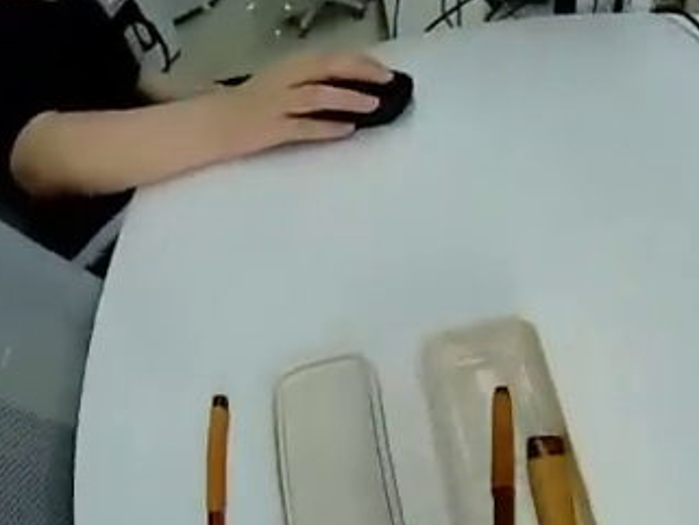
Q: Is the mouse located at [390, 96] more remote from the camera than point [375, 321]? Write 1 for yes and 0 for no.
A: 1
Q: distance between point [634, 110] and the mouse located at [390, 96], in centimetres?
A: About 18.2 centimetres.
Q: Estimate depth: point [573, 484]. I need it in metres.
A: About 0.150 metres.
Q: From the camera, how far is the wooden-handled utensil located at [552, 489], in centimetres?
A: About 14.9 centimetres.
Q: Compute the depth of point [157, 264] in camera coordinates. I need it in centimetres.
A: About 33.2 centimetres.
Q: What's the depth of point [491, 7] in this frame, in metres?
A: About 1.892 metres.
